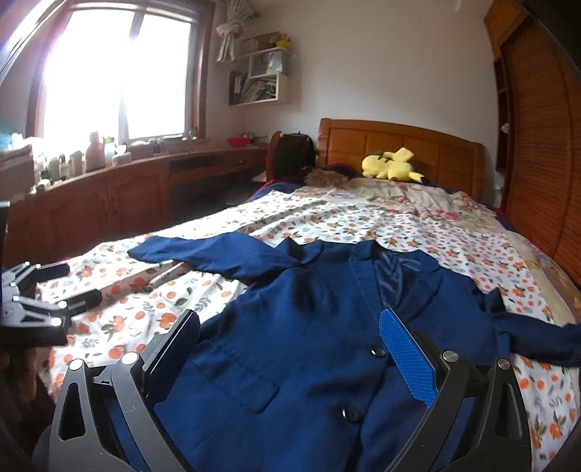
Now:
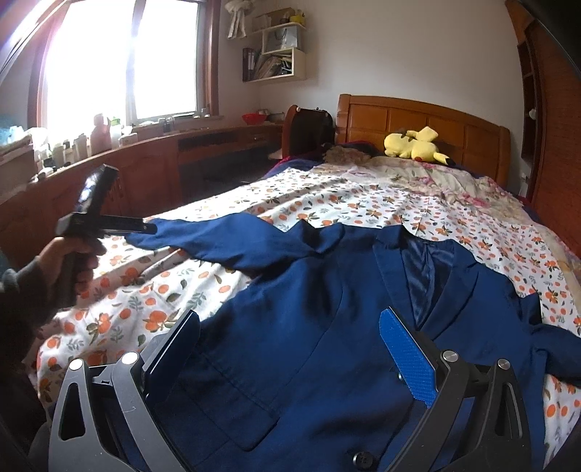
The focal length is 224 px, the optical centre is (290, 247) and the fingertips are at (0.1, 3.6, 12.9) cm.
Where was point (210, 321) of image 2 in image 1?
[216, 319]
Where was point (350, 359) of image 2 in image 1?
[332, 341]
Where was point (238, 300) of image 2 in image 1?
[239, 301]
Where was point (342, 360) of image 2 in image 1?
[326, 341]
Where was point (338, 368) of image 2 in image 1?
[323, 347]
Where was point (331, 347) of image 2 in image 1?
[316, 333]
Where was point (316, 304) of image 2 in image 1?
[303, 303]
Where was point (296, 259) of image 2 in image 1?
[285, 268]
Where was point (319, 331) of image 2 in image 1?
[306, 322]
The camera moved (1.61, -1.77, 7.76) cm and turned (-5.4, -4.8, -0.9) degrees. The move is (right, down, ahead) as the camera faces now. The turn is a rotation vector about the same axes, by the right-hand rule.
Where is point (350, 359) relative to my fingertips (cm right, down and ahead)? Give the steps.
Match in image 1: (332, 341)
Lens distortion: too large to triangulate
Depth by eye ≈ 21.2 cm
Right of the camera ≈ 6.4 cm
Down from the camera ≈ 12.0 cm
Offset = (right, down, depth) - fingertips = (6.4, 12.0, 21.2) - (0.1, 3.6, 12.9) = (6.3, 8.4, 8.3) cm
Would closing now pinch that exact spot? no
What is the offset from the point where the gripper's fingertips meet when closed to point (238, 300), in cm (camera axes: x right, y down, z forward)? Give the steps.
Match in image 1: (239, 301)
Lens distortion: small
With the camera's turn undone = (239, 301) rotated by (5.4, 4.8, 0.9) degrees = (258, 278)
Parallax in y = 278 - 300 = -22 px
Pixels from centre = 278 - 247 = 31 px
Depth = (focal length * move down - pixels from centre * move ahead) / parallax = (224 * (-1.77) - 31 * 7.76) / (-22) = (-396.48 - 240.56) / (-22) = -637.04 / (-22) = 29.0 cm
Right of the camera ≈ -7.1 cm
Down from the camera ≈ 7.1 cm
Offset = (right, down, depth) - fingertips = (-7.1, 7.1, 29.0) - (0.1, 3.6, 12.9) = (-7.2, 3.5, 16.1) cm
Would closing now pinch that exact spot? no
